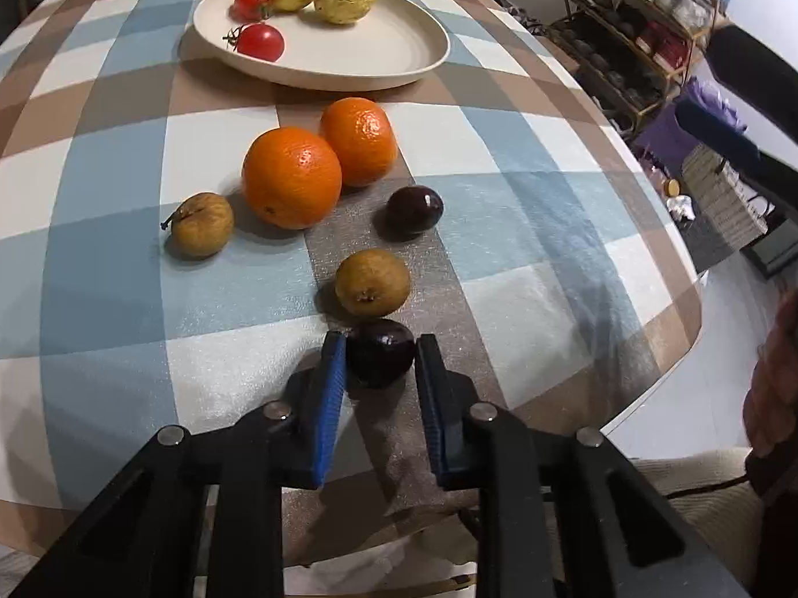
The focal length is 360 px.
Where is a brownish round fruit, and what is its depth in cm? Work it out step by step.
Location: (372, 281)
Opposite edges: (334, 282), (410, 282)
Size in the image = 410 - 334 = 76 px
Actual size ≈ 3.3 cm
Distance from the camera = focal length * actual size / size in the image = 360 * 3.3 / 76 = 15.6 cm
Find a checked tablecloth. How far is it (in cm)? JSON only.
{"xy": [102, 260], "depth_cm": 14.0}
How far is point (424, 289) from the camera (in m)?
0.185
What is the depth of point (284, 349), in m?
0.150
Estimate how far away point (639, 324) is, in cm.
22.3
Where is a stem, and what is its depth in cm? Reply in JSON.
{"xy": [180, 216], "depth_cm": 14.0}
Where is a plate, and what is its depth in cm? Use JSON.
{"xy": [390, 53], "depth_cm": 28.9}
